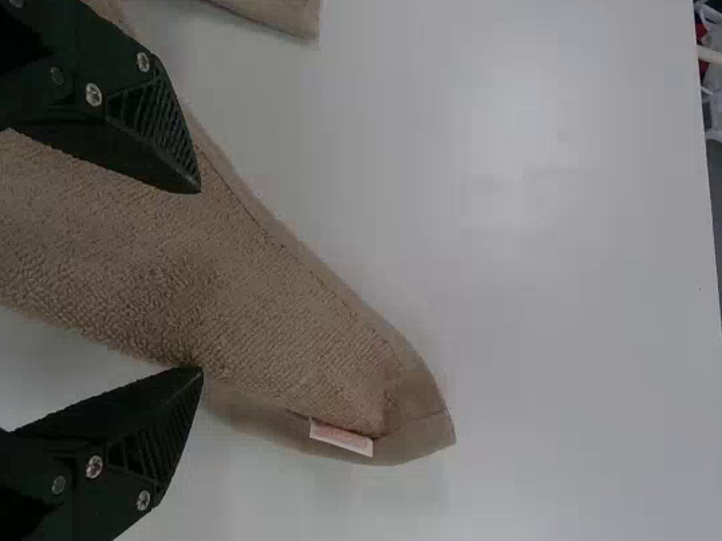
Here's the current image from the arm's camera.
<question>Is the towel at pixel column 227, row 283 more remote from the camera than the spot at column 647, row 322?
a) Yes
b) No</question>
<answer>b</answer>
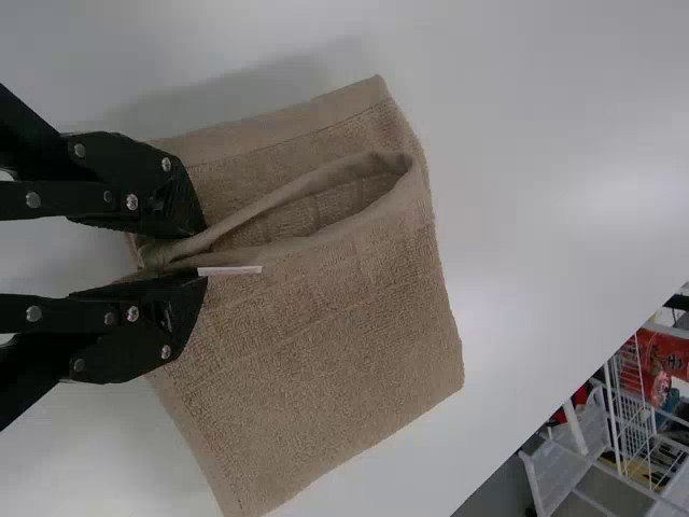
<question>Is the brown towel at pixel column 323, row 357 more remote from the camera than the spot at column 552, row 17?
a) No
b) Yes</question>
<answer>a</answer>
